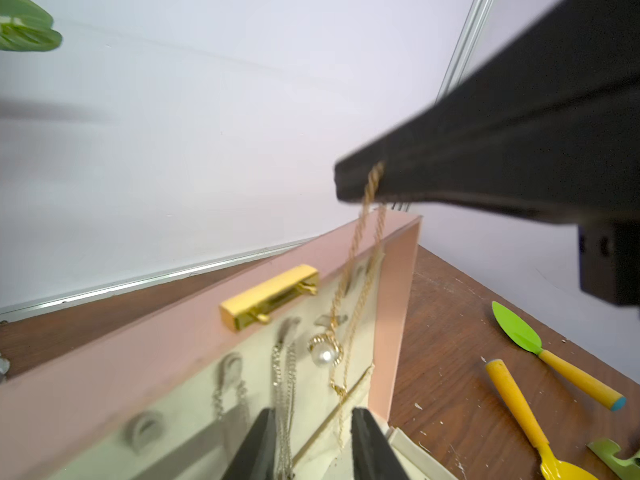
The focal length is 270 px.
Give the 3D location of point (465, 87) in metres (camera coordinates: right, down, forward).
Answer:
(0.036, -0.035, 0.071)

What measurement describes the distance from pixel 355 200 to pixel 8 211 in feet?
1.28

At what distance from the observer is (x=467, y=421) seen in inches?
12.75

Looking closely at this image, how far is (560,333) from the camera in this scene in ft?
1.86

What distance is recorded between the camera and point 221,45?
33.8 cm

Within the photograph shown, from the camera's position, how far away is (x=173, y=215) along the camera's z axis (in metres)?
0.39

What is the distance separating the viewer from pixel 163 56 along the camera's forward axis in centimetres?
30.6

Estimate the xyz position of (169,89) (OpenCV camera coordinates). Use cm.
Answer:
(-18.1, -16.7, 32.2)

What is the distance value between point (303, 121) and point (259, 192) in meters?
0.14

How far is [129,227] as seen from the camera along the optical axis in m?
0.36

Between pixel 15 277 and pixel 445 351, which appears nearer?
pixel 15 277

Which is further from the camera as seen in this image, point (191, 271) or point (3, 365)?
point (191, 271)

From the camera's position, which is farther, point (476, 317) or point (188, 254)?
point (476, 317)

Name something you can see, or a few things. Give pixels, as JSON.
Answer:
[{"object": "small grey hooks", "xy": [144, 428]}]

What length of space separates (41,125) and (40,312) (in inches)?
8.57

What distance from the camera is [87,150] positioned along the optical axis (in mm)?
297

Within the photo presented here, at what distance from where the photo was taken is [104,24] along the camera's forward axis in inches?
10.43

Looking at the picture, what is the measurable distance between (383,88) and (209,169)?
0.37 m
